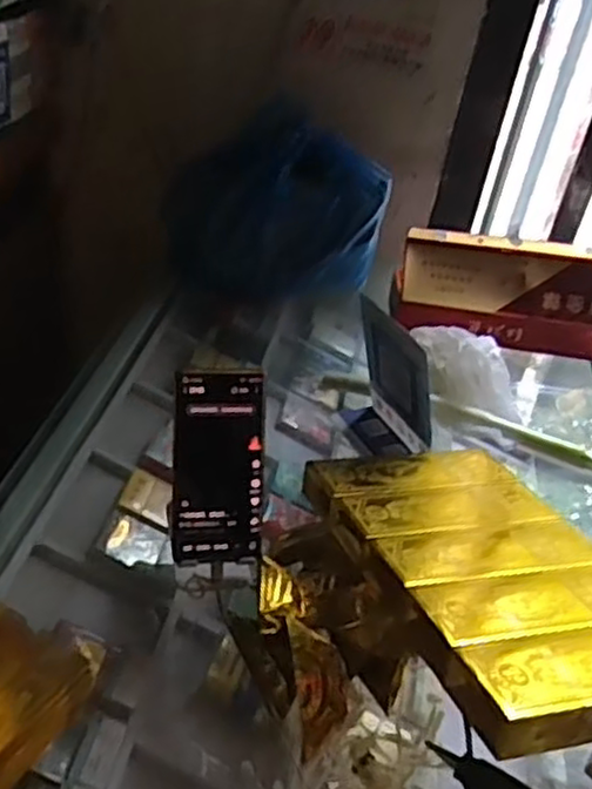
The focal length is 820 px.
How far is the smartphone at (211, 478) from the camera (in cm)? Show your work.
Opposite edges: (217, 369), (214, 564)
Real size across the view ~ 16.1 cm
Size in the image = sqrt((217 - 214)**2 + (564 - 369)**2) = 195 px
Depth = focal length * real size / size in the image = 820 * 16.1 / 195 = 67.7 cm
